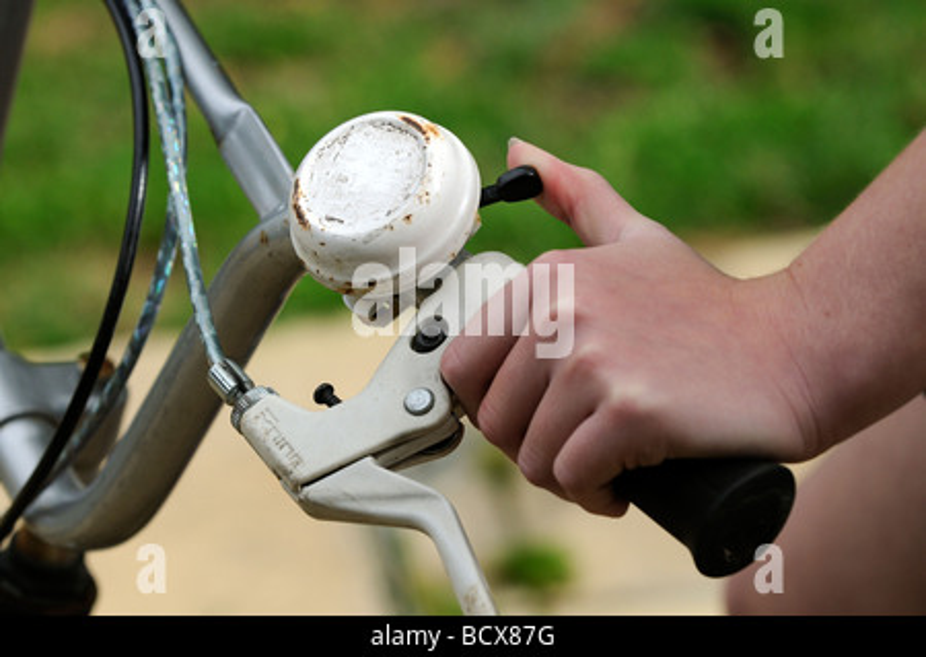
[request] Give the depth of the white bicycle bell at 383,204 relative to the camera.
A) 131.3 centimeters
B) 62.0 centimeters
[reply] B) 62.0 centimeters
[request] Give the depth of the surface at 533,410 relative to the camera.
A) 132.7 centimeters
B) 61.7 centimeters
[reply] B) 61.7 centimeters
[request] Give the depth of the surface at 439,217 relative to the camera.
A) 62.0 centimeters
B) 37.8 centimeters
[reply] A) 62.0 centimeters
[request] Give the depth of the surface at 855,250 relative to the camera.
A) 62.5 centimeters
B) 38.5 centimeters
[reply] A) 62.5 centimeters
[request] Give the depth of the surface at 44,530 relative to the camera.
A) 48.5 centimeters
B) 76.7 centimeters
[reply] B) 76.7 centimeters
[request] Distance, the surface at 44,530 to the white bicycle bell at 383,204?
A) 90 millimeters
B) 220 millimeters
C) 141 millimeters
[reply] B) 220 millimeters
